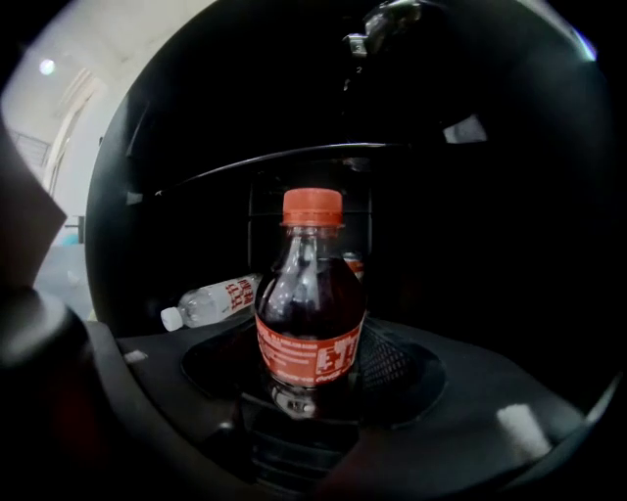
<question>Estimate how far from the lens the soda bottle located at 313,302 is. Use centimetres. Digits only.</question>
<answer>5.9</answer>
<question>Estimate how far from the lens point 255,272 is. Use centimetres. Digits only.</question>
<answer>34.7</answer>
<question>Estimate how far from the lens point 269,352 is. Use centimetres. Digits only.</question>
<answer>6.4</answer>
